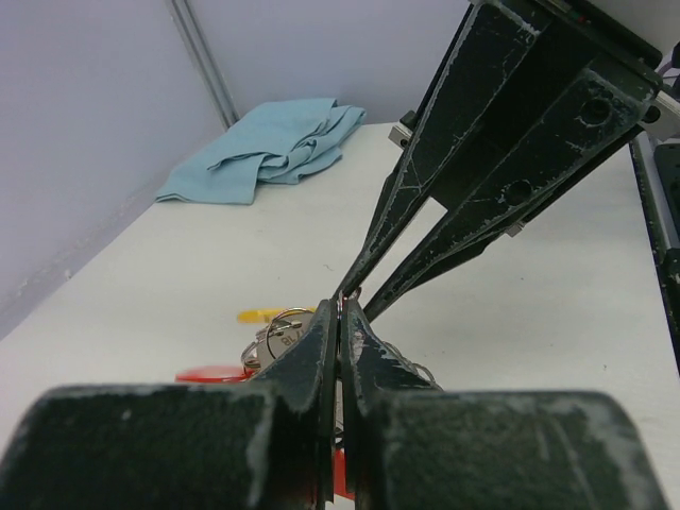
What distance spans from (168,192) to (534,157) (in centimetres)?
66.2

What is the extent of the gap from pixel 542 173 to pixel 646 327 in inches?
10.18

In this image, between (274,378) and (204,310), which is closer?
(274,378)

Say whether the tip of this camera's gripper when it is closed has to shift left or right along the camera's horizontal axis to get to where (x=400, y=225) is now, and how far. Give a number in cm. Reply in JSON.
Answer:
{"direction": "right", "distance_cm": 2.3}

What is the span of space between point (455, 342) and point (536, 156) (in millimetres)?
241

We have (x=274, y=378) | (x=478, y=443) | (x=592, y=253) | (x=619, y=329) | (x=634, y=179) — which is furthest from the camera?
(x=634, y=179)

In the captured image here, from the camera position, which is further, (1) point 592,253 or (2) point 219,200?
(2) point 219,200

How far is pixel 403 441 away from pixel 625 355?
1.128 feet

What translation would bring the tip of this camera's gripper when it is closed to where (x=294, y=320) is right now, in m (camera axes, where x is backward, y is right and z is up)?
(-0.007, -0.017, -0.006)

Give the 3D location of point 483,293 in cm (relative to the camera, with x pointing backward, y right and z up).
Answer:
(-38.0, 12.6, -3.6)

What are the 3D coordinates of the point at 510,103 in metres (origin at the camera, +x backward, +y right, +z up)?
(-0.144, 0.057, 0.053)

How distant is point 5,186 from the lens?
0.53m

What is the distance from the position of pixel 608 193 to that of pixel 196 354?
1.518ft

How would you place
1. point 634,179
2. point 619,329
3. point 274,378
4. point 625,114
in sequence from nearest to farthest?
point 274,378, point 625,114, point 619,329, point 634,179

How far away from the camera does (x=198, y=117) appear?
32.29 inches

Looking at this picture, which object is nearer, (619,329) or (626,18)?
(626,18)

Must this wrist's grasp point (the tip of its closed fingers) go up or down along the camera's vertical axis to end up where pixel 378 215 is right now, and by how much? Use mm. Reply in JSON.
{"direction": "up", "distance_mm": 34}

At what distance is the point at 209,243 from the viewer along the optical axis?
0.56 meters

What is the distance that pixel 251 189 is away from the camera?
0.62 meters

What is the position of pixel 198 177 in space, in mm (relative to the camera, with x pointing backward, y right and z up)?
(-678, -243, 125)

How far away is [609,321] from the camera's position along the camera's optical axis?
1.072 ft

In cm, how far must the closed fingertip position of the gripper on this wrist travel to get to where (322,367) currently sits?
6.3

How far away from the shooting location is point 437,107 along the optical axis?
142 millimetres

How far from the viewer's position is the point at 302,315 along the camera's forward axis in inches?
6.12

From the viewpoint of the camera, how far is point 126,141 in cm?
68.1

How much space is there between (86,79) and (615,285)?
2.390 ft

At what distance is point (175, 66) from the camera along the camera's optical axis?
76.0cm
